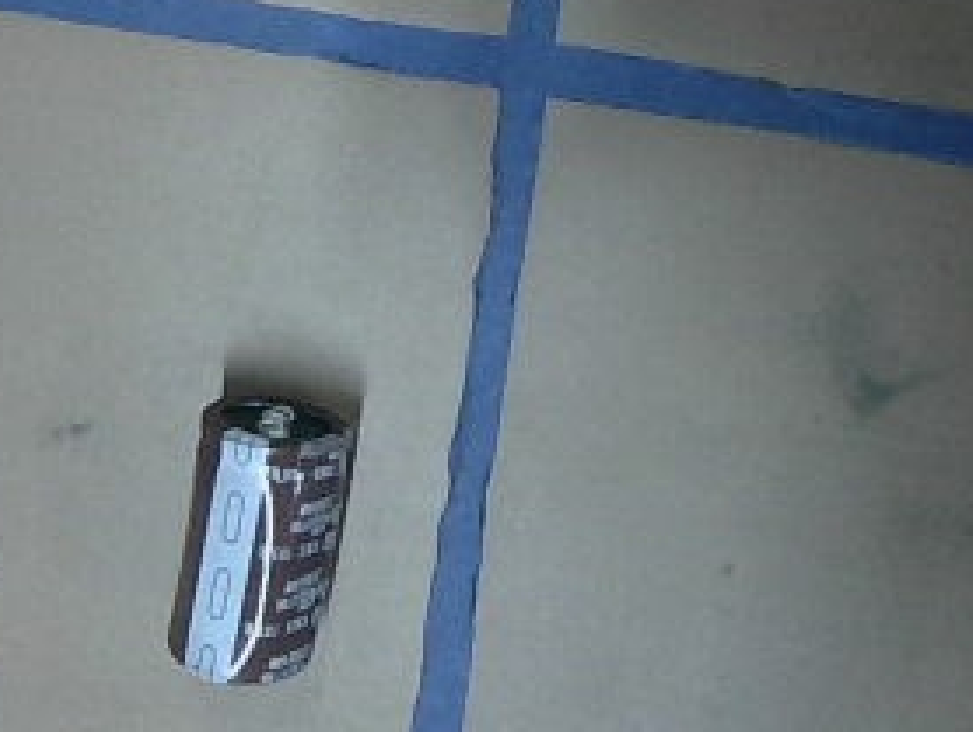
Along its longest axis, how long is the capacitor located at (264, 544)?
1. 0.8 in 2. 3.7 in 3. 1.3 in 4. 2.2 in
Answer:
4
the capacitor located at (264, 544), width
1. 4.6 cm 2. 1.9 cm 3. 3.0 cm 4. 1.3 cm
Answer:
3
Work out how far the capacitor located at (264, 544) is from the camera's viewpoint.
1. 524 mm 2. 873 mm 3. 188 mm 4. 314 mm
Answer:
4
